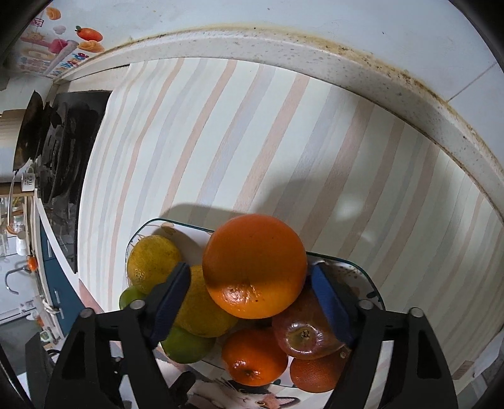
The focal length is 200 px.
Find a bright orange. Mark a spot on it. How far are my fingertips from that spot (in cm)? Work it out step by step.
Where the fingertips would meet: at (252, 267), depth ≈ 12.9 cm
Bright orange: at (254, 257), depth ≈ 9.3 cm
Forward = object depth - fingertip depth = 9.3 - 12.9 = -3.6 cm
Right of the fingertips ≈ 0.1 cm
Down from the fingertips ≈ -1.5 cm
Distance = √(forward² + right² + down²) = √((-3.6)² + 0.1² + (-1.5)²) = 3.9 cm
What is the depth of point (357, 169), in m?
0.142
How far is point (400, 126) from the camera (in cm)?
12.4
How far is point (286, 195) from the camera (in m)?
0.162
